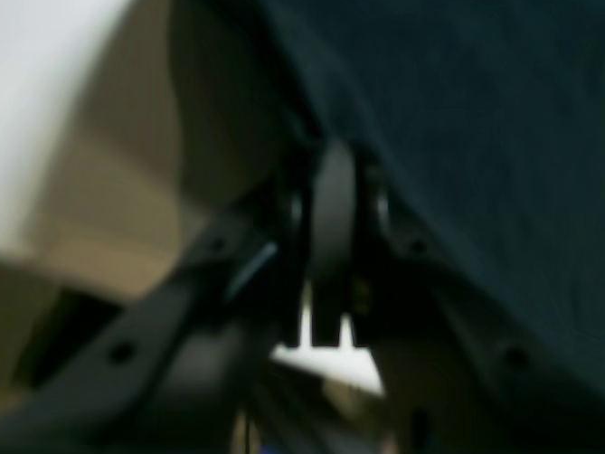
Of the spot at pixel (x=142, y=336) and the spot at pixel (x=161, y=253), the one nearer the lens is the spot at pixel (x=142, y=336).
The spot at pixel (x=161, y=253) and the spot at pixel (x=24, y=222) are 0.035 meters apart.
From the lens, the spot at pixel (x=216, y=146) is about 0.136 meters away.
